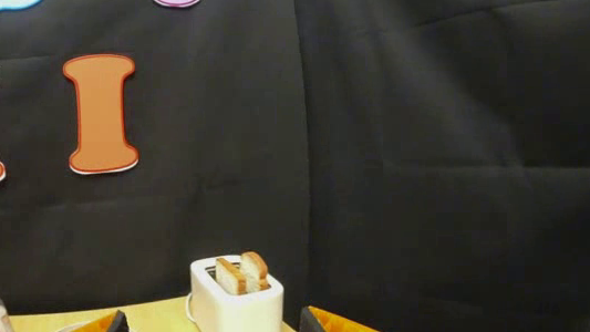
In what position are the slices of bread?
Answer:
Upright, protruding from the slots
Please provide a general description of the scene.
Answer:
A small kitchen appliance holding bread stands on a light wooden surface in front of a large black fabric backdrop. Colourful cut-out shapes, including an orange letter I, are attached to the backdrop at the left. Parts of what appears to be a gripper are visible at the bottom edge.
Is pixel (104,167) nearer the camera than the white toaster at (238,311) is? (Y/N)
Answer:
N
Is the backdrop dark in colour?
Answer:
Yes, the backdrop is dark in colour.
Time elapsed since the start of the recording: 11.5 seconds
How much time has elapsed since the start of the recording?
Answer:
A total of 11.5 seconds has elapsed since the start of the recording.
